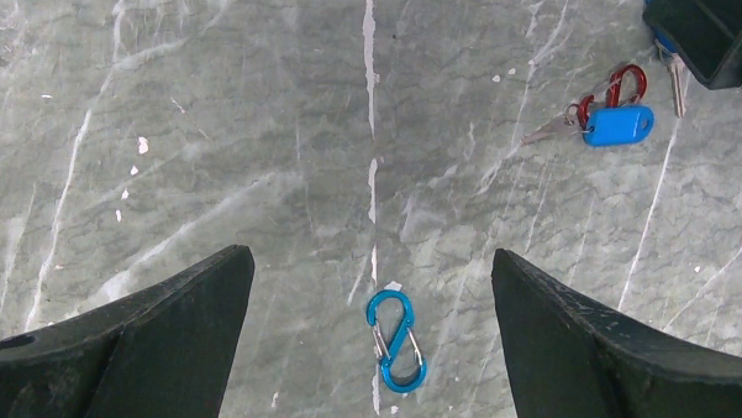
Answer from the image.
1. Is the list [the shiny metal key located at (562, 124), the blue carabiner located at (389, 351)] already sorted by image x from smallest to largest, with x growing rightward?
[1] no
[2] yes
1
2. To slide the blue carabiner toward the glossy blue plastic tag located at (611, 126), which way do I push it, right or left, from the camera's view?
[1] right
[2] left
1
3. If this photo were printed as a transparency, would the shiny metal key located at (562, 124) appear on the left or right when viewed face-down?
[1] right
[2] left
2
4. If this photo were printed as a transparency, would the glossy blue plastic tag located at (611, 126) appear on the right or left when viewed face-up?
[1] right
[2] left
1
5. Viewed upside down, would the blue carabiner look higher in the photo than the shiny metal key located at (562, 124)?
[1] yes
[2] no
1
